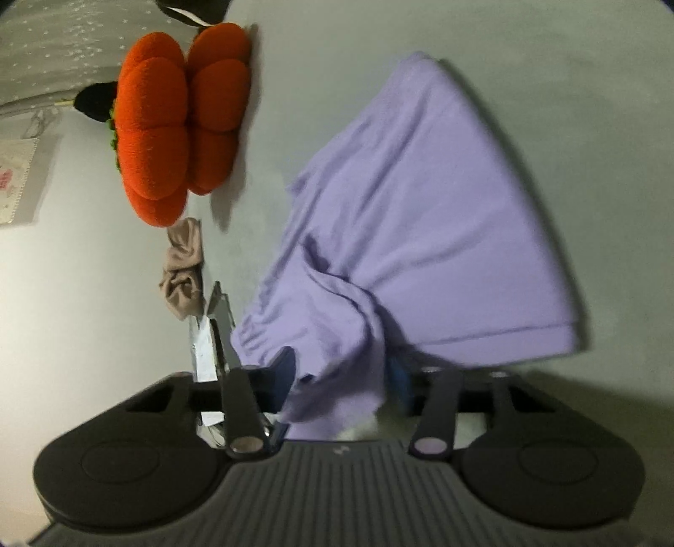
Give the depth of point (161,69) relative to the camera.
approx. 316 millimeters
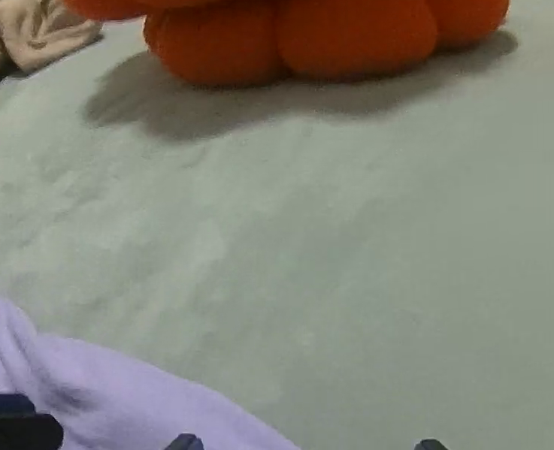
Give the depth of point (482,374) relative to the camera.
approx. 188 millimeters
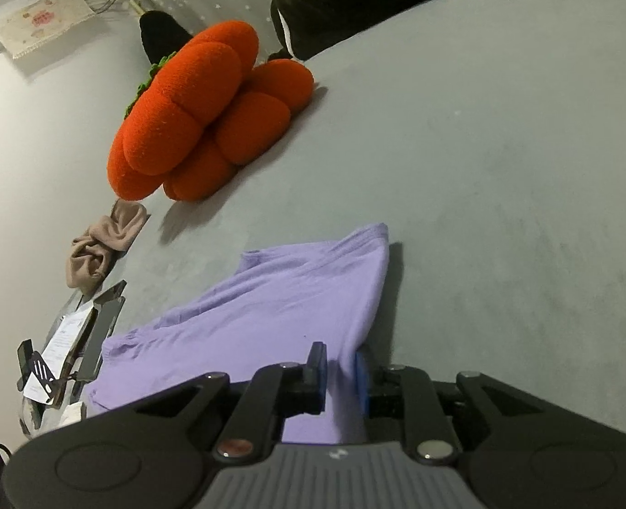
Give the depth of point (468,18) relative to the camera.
approx. 433 millimeters
